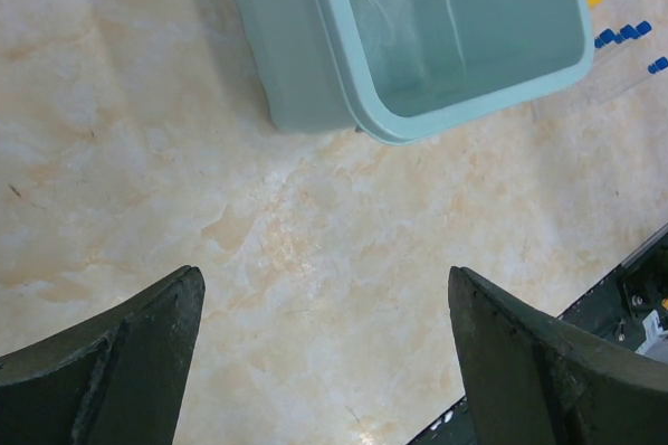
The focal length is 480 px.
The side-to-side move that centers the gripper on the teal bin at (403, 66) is 7.0 cm to the right.
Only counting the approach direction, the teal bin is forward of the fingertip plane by 29.9 cm.
